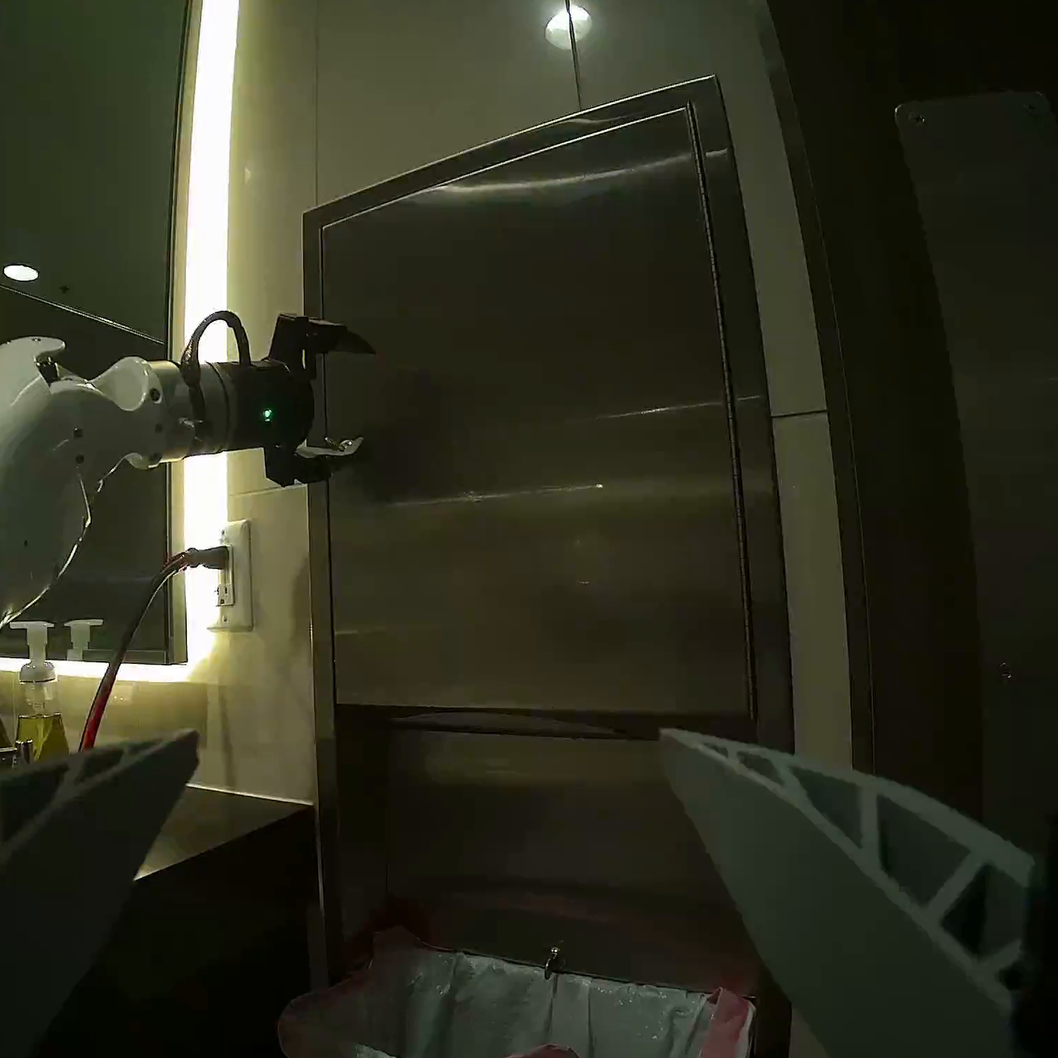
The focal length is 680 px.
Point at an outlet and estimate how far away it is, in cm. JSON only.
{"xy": [233, 584], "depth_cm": 73.3}
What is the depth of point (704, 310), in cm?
51.5
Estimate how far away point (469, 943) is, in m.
0.670
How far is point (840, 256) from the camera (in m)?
0.262
